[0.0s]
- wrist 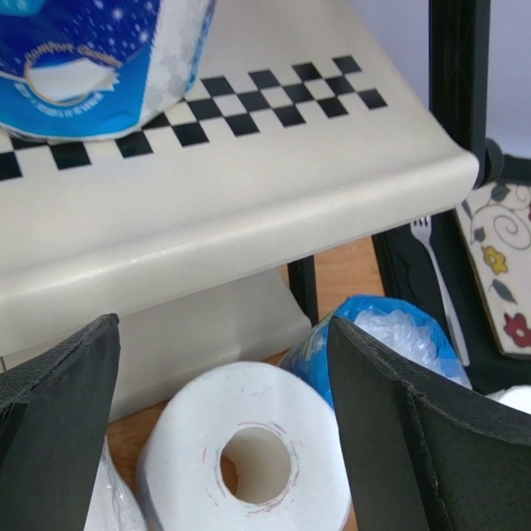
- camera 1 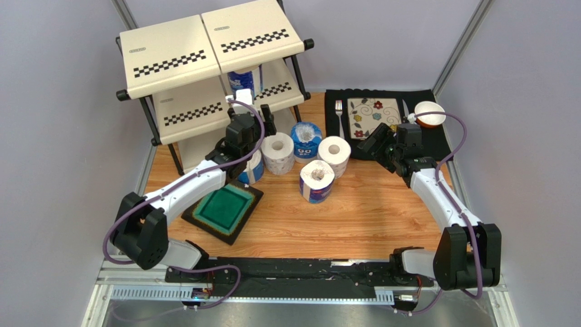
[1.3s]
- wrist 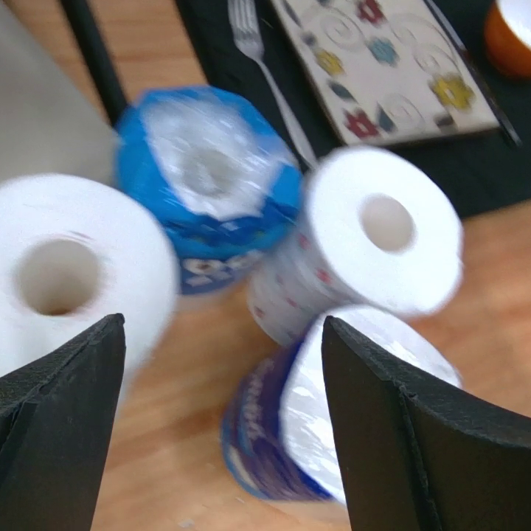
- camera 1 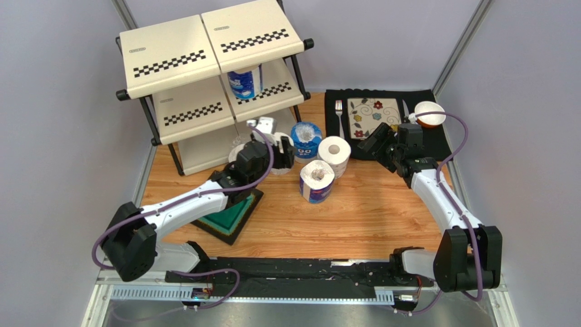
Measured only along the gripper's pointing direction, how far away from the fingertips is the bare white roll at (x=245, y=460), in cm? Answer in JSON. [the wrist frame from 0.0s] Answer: {"answer_cm": 1.2}
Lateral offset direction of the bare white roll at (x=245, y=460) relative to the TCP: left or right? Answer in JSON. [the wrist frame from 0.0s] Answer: {"answer": "right"}
